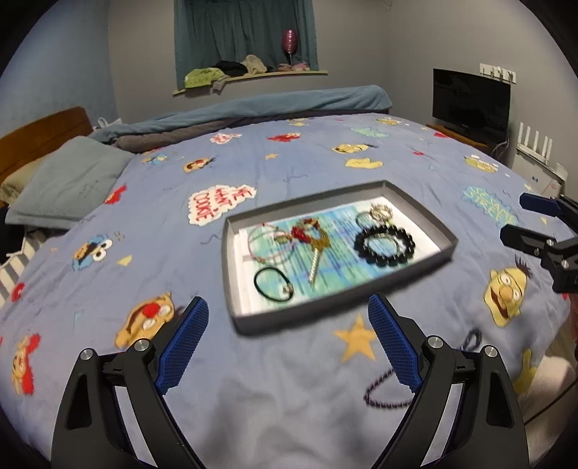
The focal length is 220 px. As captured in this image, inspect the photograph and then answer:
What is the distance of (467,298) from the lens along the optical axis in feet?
0.668

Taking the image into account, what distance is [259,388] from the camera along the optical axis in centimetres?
17.0

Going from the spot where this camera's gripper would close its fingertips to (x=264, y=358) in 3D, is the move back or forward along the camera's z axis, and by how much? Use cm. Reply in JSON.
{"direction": "forward", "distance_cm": 6.3}

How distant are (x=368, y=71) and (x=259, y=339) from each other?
2870mm

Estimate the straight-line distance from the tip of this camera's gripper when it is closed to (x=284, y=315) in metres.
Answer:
0.091

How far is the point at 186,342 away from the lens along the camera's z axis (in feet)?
0.266

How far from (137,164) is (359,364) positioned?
3.382 feet

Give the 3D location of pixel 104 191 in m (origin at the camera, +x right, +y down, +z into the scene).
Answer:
(-0.643, -0.164, 0.565)

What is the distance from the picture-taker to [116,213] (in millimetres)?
452

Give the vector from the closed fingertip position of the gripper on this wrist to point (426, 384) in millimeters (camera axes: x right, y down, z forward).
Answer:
(44, 12, -81)

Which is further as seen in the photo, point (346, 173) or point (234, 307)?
point (346, 173)

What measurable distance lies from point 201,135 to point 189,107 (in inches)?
49.54

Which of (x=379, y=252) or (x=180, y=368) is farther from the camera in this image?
(x=379, y=252)

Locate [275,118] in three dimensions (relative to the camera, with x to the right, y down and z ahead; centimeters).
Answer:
(-7.4, -65.9, 109.7)

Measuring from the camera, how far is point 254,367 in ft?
0.609

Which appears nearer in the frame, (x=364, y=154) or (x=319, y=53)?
(x=364, y=154)

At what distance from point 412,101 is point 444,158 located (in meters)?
1.690

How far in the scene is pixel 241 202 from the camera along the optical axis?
0.434m

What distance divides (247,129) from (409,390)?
110.6 centimetres

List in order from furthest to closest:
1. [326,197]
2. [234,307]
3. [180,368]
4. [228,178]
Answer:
[228,178]
[326,197]
[234,307]
[180,368]

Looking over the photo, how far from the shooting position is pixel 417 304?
0.217 meters

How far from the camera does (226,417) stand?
0.147 m

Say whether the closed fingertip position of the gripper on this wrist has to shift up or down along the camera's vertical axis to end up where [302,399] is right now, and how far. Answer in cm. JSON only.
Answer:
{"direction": "down", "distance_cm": 11.1}

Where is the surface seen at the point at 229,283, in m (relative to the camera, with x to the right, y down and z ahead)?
(-0.069, 0.053, 0.249)

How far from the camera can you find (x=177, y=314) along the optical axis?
0.245 meters

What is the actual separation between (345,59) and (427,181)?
2.361 m

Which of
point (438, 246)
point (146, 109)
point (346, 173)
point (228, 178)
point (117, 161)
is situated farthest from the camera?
point (146, 109)
